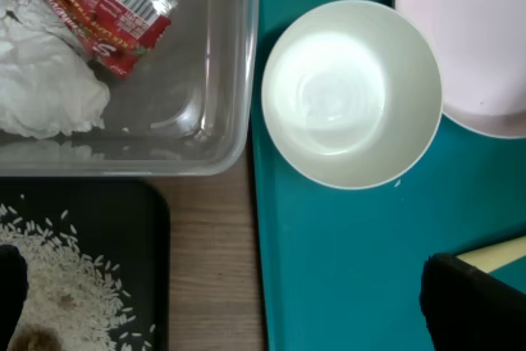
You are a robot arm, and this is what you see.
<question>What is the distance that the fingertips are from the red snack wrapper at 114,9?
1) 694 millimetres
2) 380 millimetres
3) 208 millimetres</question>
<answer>3</answer>
